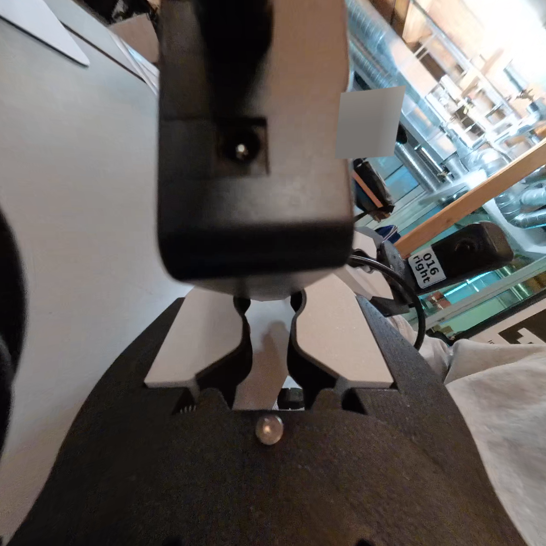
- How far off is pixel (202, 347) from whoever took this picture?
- That's 7.3 cm.
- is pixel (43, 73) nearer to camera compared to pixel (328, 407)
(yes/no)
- No.
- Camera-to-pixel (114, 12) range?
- Close to 294.8 cm.
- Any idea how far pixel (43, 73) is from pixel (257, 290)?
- About 36.5 cm, straight-line.
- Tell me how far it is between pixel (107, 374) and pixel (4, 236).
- About 12.8 cm.
